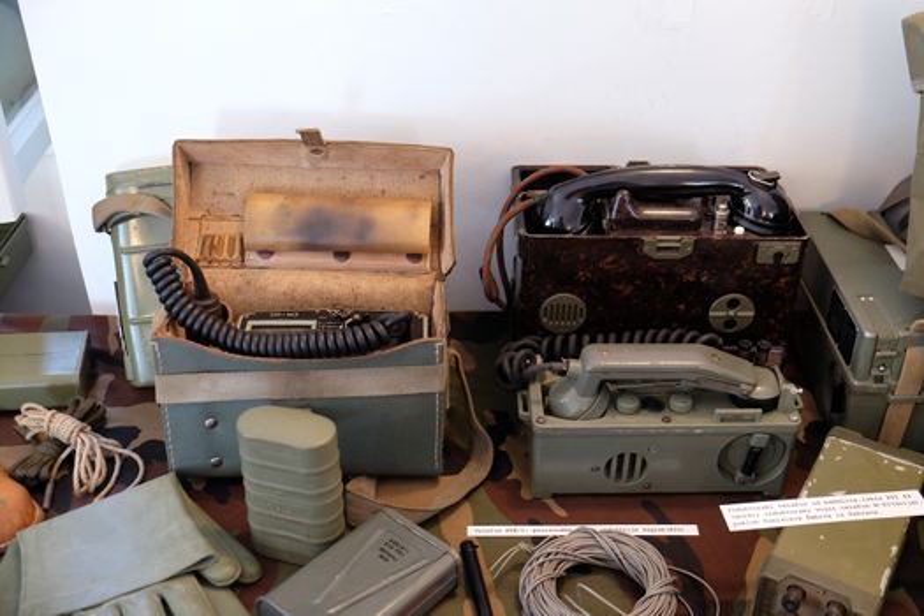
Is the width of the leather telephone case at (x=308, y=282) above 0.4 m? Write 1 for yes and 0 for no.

0

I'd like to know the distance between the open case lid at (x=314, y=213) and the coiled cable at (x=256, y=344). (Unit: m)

0.17 m

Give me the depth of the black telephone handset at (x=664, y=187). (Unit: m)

1.40 m

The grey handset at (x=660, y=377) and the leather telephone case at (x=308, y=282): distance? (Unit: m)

0.35 m

